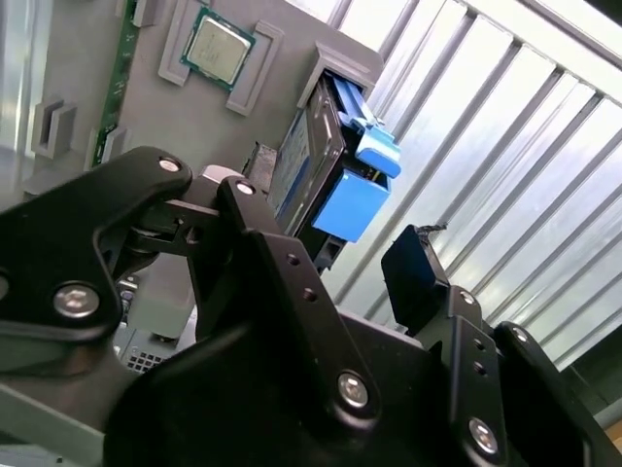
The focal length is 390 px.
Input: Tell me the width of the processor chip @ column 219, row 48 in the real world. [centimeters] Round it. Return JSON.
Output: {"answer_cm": 4}
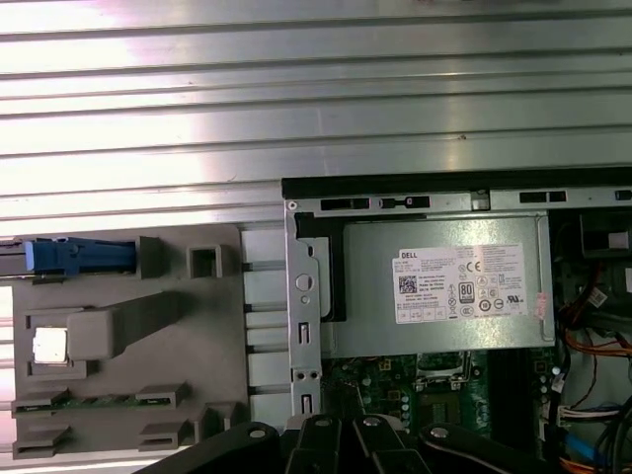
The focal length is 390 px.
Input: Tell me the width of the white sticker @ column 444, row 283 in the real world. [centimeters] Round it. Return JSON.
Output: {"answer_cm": 4}
